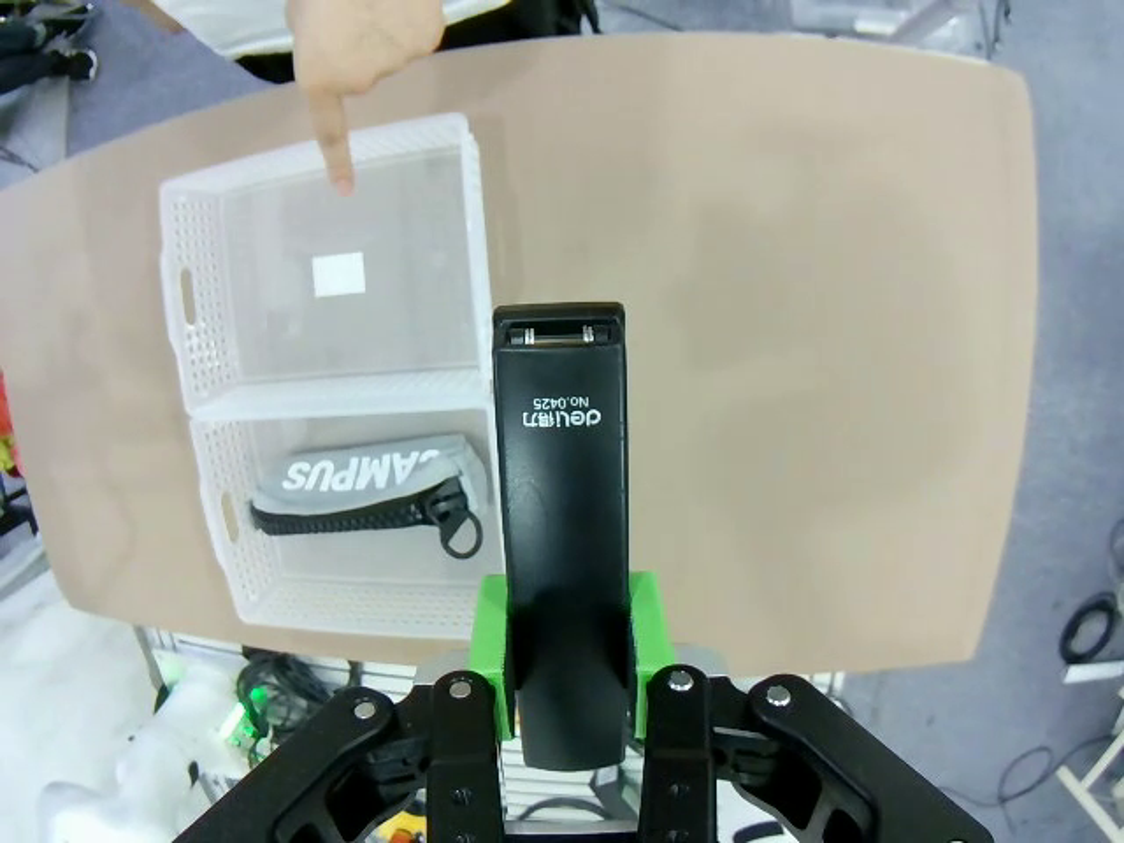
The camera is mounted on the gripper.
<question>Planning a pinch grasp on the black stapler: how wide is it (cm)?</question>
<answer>roughly 2.4 cm</answer>
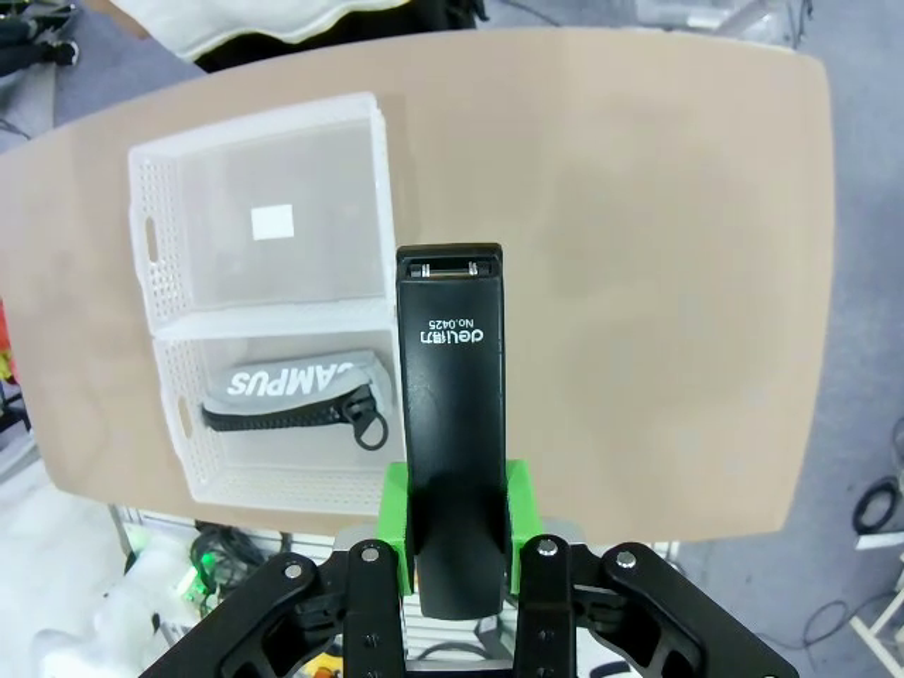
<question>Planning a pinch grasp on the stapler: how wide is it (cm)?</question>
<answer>roughly 2.4 cm</answer>
